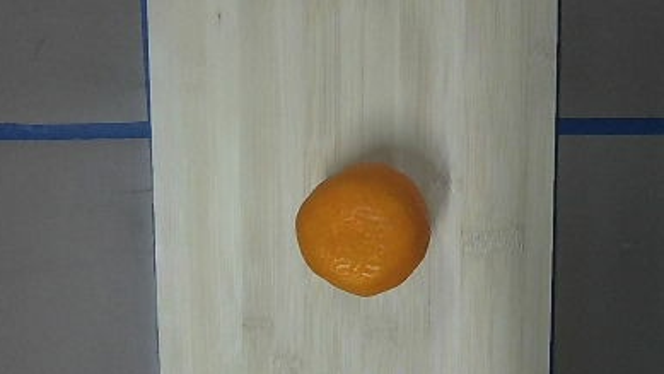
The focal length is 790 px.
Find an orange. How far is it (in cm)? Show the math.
Position in the image: (364, 227)
Endpoints: (323, 279), (409, 177)
Apparent span = sqrt((409 - 323)^2 + (279 - 177)^2) = 133 px
Physical span: about 7.3 cm
Distance from the camera = focal length * physical span / apparent span = 790 * 7.3 / 133 = 43.4 cm
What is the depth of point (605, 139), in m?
0.479
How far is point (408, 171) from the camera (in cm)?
47.5
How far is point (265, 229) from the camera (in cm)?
48.2
